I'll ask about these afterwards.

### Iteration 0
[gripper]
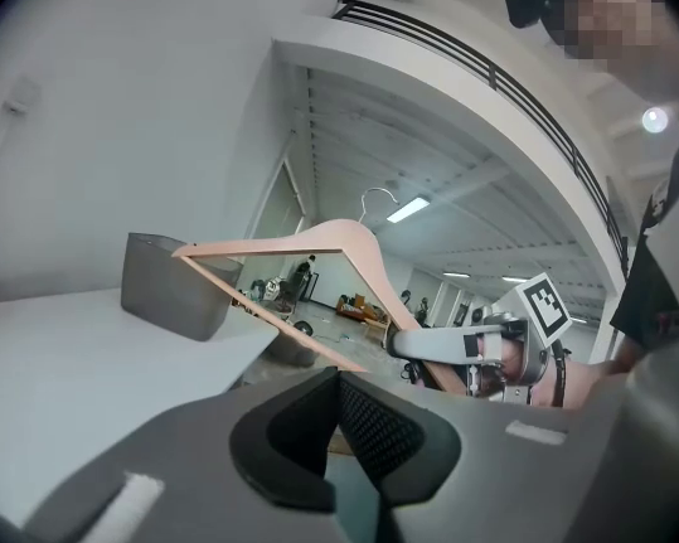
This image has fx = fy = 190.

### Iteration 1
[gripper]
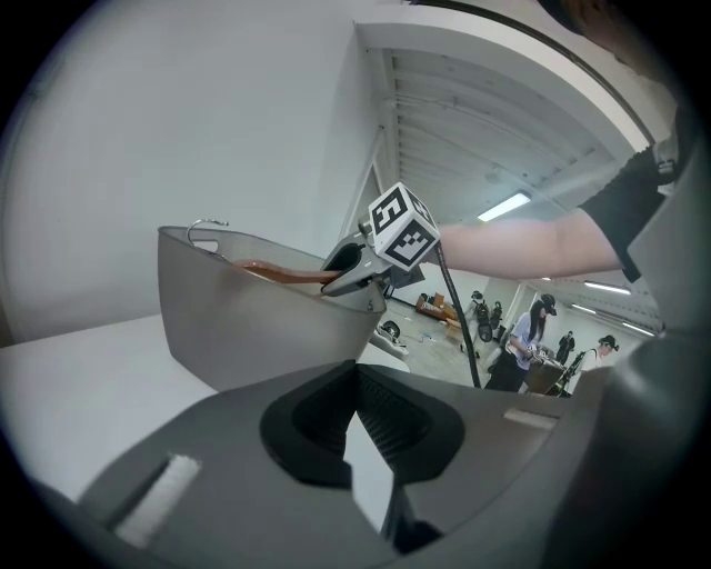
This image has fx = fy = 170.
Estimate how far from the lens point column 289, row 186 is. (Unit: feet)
2.6 feet

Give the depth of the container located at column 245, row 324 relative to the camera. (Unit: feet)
0.5 feet

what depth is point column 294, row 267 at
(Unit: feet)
1.3 feet

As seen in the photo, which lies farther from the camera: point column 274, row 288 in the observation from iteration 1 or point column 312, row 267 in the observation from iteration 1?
point column 312, row 267 in the observation from iteration 1

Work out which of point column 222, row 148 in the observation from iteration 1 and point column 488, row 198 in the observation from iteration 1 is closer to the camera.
point column 222, row 148 in the observation from iteration 1

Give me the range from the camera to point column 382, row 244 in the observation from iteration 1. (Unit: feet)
0.6 feet

